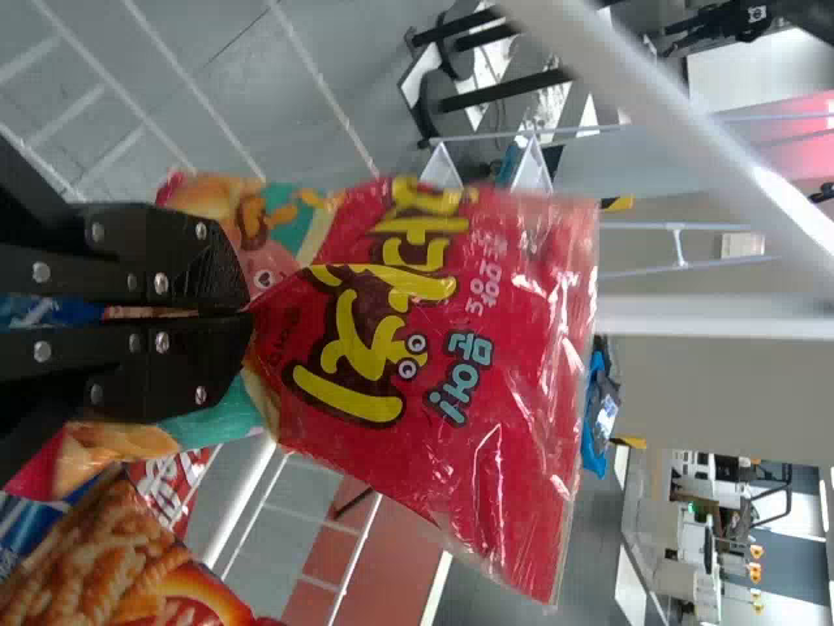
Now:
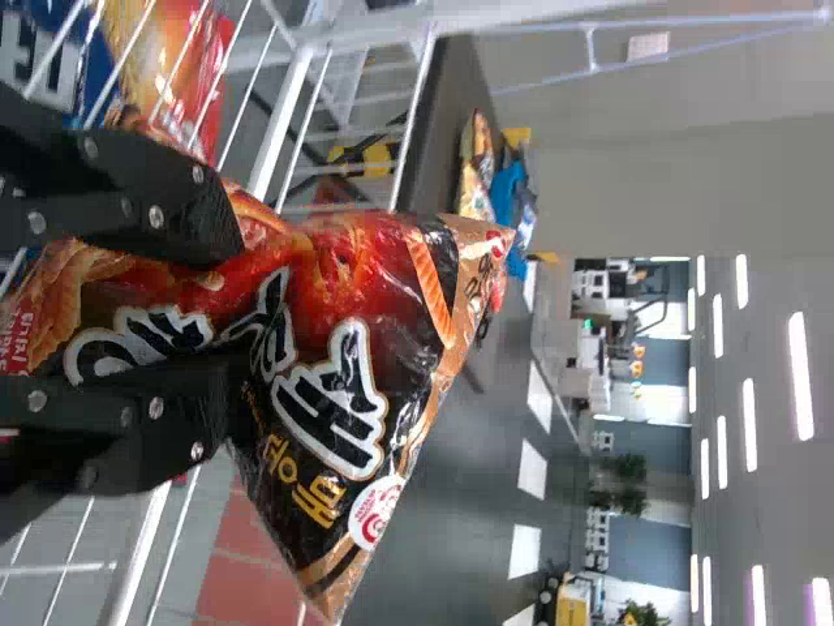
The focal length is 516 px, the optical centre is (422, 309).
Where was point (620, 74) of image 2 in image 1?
[715, 271]
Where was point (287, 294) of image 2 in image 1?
moved
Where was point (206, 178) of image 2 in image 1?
moved
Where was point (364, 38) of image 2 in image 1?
hidden
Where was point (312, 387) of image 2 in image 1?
moved
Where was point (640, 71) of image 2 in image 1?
[737, 268]
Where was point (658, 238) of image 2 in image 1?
[766, 437]
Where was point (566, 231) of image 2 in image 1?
[656, 418]
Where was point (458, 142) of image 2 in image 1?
hidden
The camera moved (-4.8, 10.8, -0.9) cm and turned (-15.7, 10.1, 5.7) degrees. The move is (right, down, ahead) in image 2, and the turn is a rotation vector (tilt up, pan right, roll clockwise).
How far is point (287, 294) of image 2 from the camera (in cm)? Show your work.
In image 1: it moved, so can't triangulate
Depth by eye ≈ 14.6 cm
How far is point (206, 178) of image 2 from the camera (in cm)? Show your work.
In image 1: it moved, so can't triangulate
Depth by eye ≈ 14.1 cm
